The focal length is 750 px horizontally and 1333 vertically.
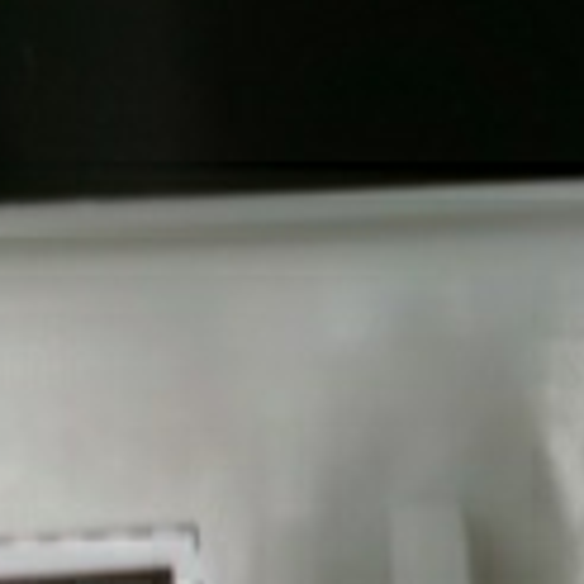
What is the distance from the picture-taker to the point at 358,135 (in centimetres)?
12.8

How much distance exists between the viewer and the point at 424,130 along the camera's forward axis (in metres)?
0.13

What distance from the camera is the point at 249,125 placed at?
0.422 feet

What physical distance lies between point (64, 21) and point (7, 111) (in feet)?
0.04

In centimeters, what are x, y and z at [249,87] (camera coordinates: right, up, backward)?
(-0.7, 1.9, -12.7)

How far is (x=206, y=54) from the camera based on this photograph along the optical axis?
126mm

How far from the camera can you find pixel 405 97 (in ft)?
0.41

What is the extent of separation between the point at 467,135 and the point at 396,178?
13 millimetres

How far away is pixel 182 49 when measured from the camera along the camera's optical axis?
126 mm

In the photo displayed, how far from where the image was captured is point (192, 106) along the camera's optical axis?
0.13m

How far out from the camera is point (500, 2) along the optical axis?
0.395ft

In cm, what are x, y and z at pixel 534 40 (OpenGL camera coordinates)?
(4.0, 2.4, -12.2)

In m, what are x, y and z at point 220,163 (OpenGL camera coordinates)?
(-0.012, 0.012, -0.131)

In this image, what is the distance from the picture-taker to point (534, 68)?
0.403ft

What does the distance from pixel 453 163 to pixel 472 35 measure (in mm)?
13
